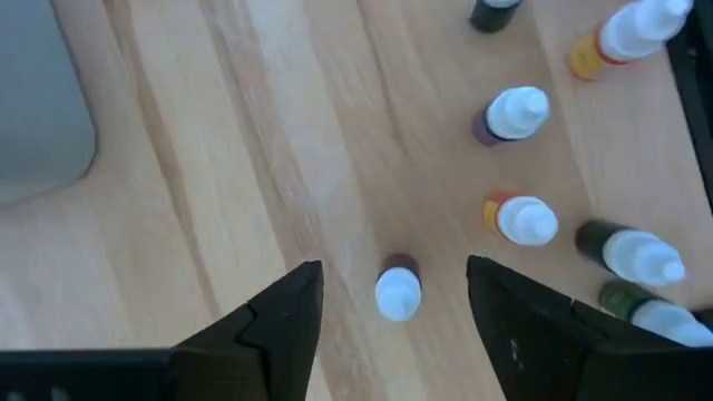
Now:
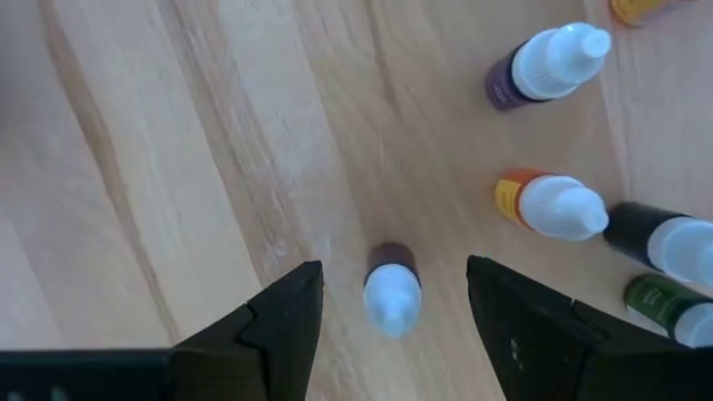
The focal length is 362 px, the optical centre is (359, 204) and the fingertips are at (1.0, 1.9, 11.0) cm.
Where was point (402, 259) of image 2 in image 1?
[406, 263]
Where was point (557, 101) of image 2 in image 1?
[524, 140]
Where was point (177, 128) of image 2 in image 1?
[231, 162]
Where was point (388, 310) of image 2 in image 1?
[395, 308]
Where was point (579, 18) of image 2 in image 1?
[545, 74]
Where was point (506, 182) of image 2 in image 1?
[489, 202]
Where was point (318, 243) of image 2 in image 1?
[340, 253]
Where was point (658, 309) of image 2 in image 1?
[621, 306]
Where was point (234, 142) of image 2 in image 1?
[275, 172]
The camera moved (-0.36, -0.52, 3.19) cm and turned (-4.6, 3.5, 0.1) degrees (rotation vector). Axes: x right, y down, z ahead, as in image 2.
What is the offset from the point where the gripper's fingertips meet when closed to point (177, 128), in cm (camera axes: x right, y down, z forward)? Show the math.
Match in image 1: (231, 162)
Lens distortion: small
With the camera's turn undone = (231, 162) rotated by (4.6, -3.5, -0.1) degrees = (204, 131)
Disparity in x = 204 - 177 = 27 px
Pixels from centre = 204 - 359 = -155 px
Depth = (focal length × move right - pixels from centre × move ahead) / disparity = (362 × (-0.36) - (-155) × 3.19) / 27 = (-130.32 - (-494.45)) / 27 = 364.13 / 27 = 13.5 cm
Right of the camera = (x - centre x) × depth / focal length = (177 - 359) × 13.5 / 362 = -6.8 cm
Down from the camera = (y - centre y) × depth / focal length = (128 - 204) × 13.5 / 362 = -2.8 cm
Offset = (right, down, depth) - fingertips = (-6.8, -2.8, 13.5) - (1.0, 1.9, 11.0) = (-7.8, -4.7, 2.5) cm
Between the fingers? no
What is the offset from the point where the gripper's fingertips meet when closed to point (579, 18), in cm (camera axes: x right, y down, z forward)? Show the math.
Match in image 1: (545, 74)
Lens distortion: small
With the camera's turn undone = (545, 74) rotated by (4.6, -3.5, -0.1) degrees = (523, 44)
Disparity in x = 523 - 579 = -56 px
Pixels from centre = 523 - 359 = 164 px
Depth = (focal length × move right - pixels from centre × move ahead) / disparity = (362 × (-0.36) - 164 × 3.19) / (-56) = (-130.32 - 523.16) / (-56) = -653.48 / (-56) = 11.7 cm
Right of the camera = (x - centre x) × depth / focal length = (579 - 359) × 11.7 / 362 = 7.1 cm
Down from the camera = (y - centre y) × depth / focal length = (18 - 204) × 11.7 / 362 = -6.0 cm
Offset = (right, down, depth) - fingertips = (7.1, -6.0, 11.7) - (1.0, 1.9, 11.0) = (6.1, -7.9, 0.7) cm
Between the fingers? no
